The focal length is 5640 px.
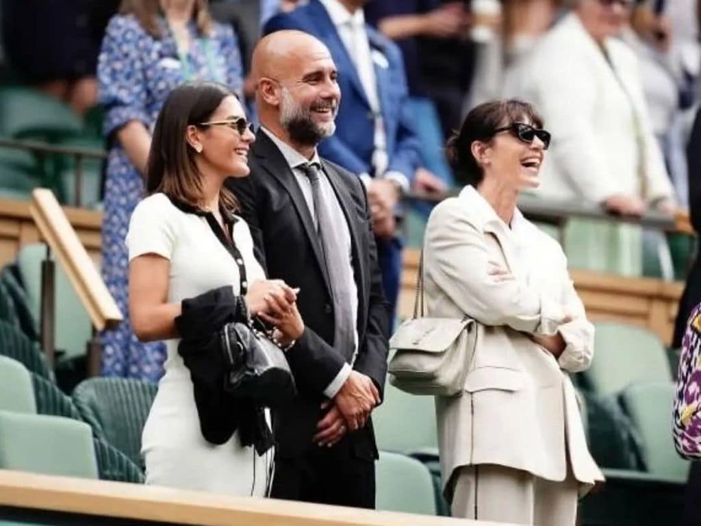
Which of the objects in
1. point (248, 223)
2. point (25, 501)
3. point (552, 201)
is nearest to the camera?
point (25, 501)

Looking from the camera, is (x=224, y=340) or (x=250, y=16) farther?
(x=250, y=16)

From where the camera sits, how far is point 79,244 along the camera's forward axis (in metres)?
18.7

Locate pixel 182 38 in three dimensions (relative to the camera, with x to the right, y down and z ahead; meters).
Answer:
(-0.57, -0.76, 19.06)

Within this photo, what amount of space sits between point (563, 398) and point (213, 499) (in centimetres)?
266

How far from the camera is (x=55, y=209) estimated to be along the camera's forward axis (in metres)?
19.2

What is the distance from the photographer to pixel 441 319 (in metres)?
15.4

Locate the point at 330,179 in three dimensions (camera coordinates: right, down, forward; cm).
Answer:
(-5, -23, 1538)

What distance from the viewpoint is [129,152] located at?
18.8 metres

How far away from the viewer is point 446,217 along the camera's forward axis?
15.5 metres

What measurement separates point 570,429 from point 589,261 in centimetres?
784

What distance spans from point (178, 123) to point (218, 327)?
2.60ft

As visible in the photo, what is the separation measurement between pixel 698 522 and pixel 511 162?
1826 mm

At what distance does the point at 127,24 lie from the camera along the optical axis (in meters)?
18.8

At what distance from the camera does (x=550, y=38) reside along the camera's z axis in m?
23.3

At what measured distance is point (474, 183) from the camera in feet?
52.1

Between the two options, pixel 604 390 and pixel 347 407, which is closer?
pixel 347 407

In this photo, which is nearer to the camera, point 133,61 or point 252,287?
point 252,287

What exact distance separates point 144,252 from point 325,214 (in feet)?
3.98

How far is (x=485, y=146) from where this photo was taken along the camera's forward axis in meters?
15.7

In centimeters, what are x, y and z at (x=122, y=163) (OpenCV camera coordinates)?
(-77, -34, 1911)

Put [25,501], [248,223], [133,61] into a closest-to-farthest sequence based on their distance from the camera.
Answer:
[25,501], [248,223], [133,61]

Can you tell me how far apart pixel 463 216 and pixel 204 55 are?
12.5 feet
